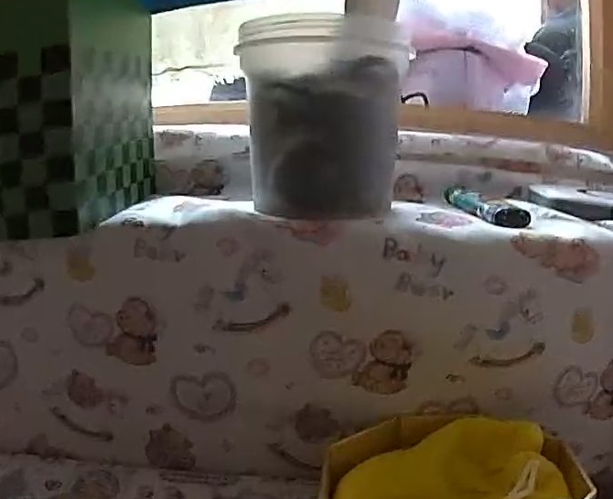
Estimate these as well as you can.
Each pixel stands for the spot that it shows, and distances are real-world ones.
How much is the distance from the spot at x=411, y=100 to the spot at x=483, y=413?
about 27.2 cm
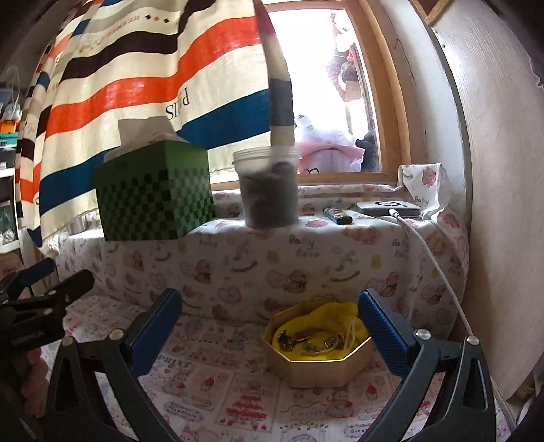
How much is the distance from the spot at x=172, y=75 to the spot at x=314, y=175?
about 38.1 cm
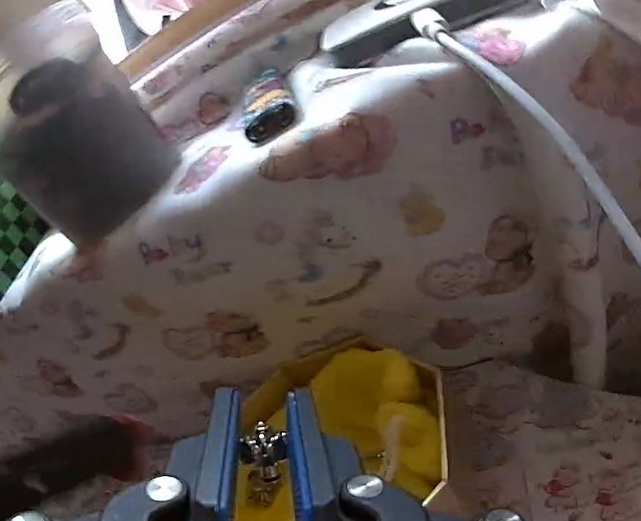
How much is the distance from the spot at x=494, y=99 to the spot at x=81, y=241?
about 19.5 cm
